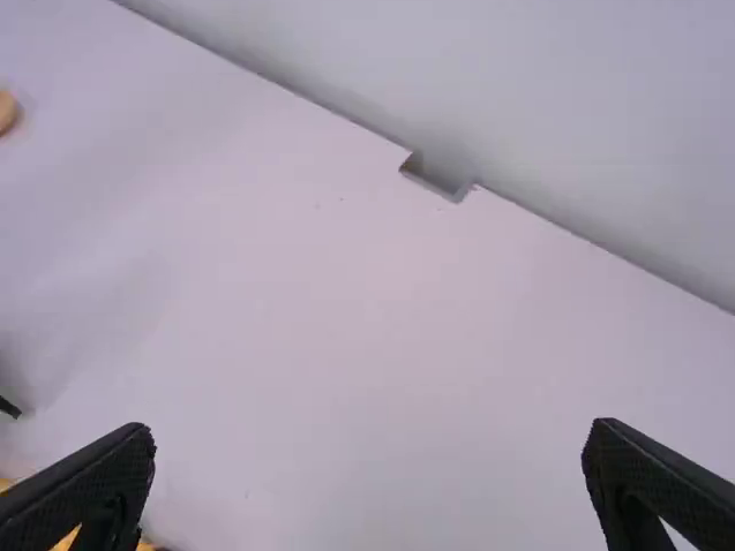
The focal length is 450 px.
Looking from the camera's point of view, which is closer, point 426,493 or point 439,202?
point 426,493

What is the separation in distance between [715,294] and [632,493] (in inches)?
14.94

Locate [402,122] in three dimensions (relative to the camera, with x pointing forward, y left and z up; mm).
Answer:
(442, -34, 149)

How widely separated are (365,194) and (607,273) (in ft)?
0.698

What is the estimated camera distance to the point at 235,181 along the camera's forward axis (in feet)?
1.316

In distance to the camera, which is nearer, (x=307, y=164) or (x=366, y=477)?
(x=366, y=477)

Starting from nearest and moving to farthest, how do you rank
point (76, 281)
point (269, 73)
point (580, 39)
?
point (580, 39)
point (76, 281)
point (269, 73)

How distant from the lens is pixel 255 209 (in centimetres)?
38.6

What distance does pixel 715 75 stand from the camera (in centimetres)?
27.1

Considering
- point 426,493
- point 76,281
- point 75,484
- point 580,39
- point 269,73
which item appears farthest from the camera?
point 269,73

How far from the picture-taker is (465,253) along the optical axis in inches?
14.62

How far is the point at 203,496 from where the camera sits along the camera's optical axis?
270 millimetres

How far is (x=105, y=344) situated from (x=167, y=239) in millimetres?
95

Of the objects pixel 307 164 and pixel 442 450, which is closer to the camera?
pixel 442 450

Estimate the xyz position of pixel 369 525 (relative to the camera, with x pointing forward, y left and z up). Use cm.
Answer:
(26.5, -0.1, -14.8)

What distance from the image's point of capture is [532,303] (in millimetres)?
349

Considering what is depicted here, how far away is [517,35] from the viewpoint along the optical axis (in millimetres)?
323

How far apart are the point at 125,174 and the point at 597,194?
1.332ft

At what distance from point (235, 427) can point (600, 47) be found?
13.60 inches

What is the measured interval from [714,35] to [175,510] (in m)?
0.419

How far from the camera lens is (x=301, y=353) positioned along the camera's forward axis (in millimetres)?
320

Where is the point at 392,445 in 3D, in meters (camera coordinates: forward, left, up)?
(0.290, -0.016, -0.110)

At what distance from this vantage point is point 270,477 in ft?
0.907
